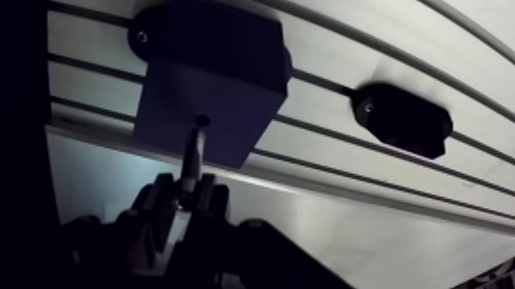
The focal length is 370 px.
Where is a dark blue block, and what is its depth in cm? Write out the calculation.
Position in the image: (213, 51)
Endpoints: (148, 64), (282, 101)
Size in pixels = √((282 − 148)² + (101 − 64)²) = 139 px
Physical size ≈ 7.4 cm
Distance = focal length × physical size ÷ size in pixels = 370 × 7.4 ÷ 139 = 19.7 cm
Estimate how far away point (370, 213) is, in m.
0.424
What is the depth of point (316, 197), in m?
0.393
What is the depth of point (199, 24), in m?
0.203
